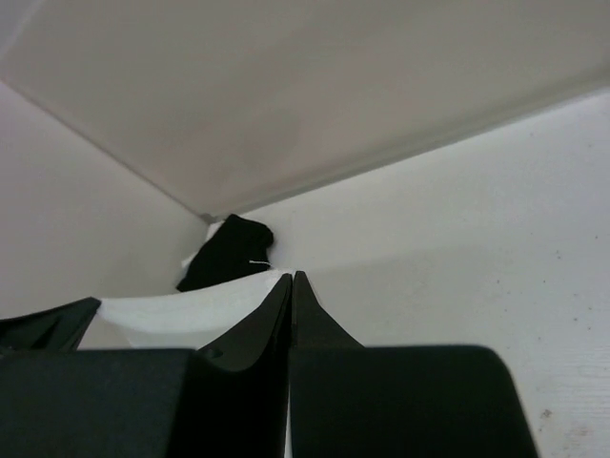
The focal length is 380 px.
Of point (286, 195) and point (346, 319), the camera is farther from point (286, 195).
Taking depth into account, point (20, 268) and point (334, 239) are twenty-three inches apart.
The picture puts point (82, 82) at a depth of twenty-seven inches.
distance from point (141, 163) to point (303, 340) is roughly thirty-six inches
